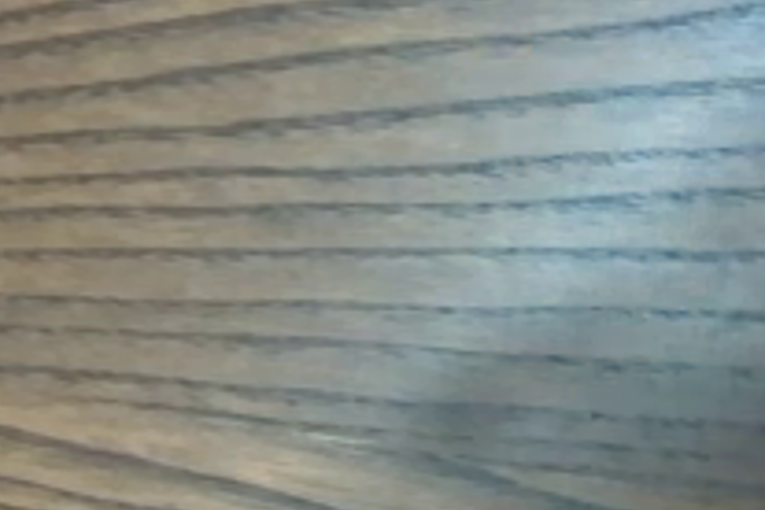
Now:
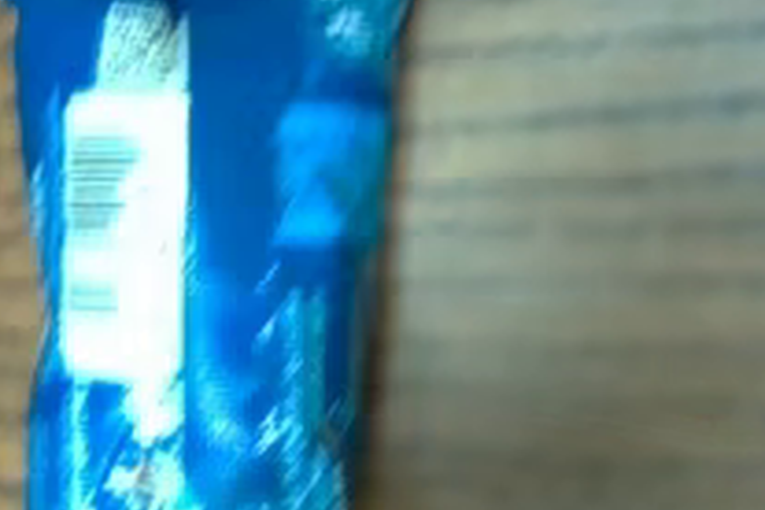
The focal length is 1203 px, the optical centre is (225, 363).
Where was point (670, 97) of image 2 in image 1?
[512, 93]
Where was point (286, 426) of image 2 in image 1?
moved
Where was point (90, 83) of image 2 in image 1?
moved
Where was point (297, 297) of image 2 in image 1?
moved
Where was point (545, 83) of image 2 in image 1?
[409, 81]
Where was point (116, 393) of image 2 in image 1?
moved
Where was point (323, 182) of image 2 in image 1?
moved
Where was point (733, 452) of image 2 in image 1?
[565, 403]
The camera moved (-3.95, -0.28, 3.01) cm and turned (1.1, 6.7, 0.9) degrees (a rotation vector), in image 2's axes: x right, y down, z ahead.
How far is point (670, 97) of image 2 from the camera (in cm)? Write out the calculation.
Same point in image 1: (512, 93)
Lens distortion: small
Without the rotation = (512, 93) rotated by (-1.1, -6.7, -0.9) degrees = (362, 119)
Parallax in x = 362 - 670 = -308 px
Pixels from centre = 362 - 225 = 137 px
Depth = (focal length × move right - pixels from centre × move ahead) / parallax = (1203 × (-3.95) - 137 × 3.01) / (-308) = (-4751.85 - 412.37) / (-308) = -5164.22 / (-308) = 16.8 cm
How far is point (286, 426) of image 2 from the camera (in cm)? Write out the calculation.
Same point in image 1: it moved, so can't triangulate
Estimated depth ≈ 16.4 cm
